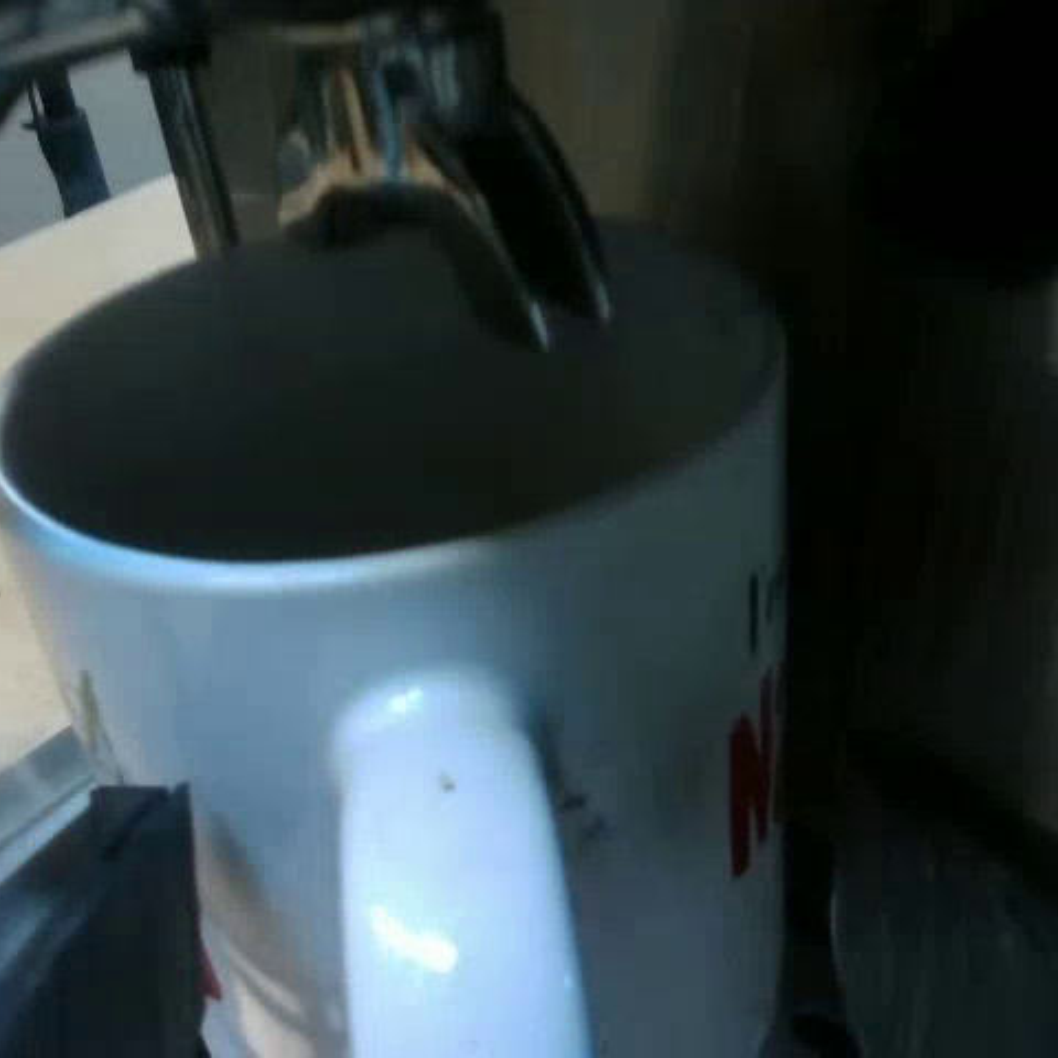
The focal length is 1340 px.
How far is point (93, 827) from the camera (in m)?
0.098
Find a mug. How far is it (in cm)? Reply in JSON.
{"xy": [230, 662], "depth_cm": 11.2}
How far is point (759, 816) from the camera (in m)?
0.147
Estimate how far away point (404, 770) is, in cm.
10.7
